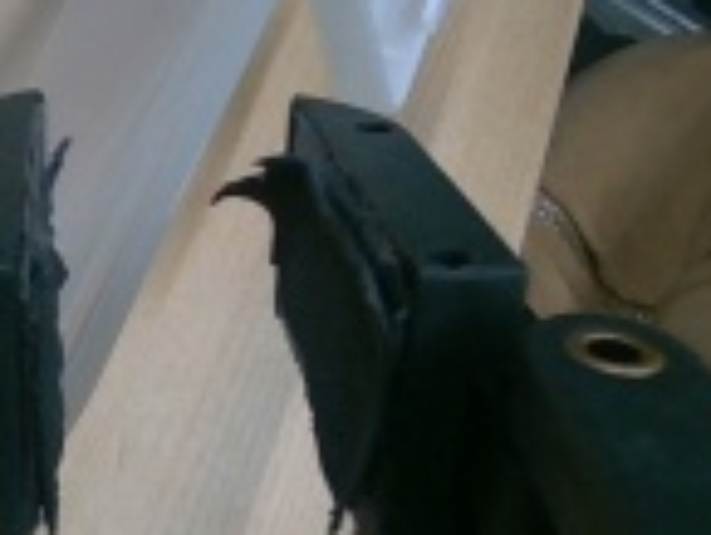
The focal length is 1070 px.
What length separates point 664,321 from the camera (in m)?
0.292

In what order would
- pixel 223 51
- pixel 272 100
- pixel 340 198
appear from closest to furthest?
pixel 340 198 → pixel 223 51 → pixel 272 100

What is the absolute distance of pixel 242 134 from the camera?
24.6cm

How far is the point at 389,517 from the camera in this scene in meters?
0.090

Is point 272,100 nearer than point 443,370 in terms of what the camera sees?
No

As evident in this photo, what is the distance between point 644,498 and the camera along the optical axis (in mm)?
67

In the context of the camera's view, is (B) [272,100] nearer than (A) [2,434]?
No

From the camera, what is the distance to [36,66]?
226mm

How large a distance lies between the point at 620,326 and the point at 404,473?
20mm

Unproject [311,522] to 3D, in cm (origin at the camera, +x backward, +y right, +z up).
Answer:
(-21.8, -1.0, -5.0)

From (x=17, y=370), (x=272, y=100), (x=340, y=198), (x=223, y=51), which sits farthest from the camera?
(x=272, y=100)

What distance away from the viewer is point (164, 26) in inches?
5.23

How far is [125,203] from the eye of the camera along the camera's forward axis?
0.108 m

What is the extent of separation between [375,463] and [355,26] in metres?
0.107

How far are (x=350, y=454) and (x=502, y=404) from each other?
1.4 cm

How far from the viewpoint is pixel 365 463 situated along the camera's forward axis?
8.9cm

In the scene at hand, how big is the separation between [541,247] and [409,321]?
233mm

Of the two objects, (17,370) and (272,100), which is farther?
(272,100)

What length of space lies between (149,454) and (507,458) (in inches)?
5.29

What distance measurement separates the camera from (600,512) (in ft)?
0.222

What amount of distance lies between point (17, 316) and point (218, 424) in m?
0.145

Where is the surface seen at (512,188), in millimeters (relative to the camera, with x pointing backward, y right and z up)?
(-279, 37, 20)

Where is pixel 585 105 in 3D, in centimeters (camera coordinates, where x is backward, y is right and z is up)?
(-34.9, 6.8, 5.0)
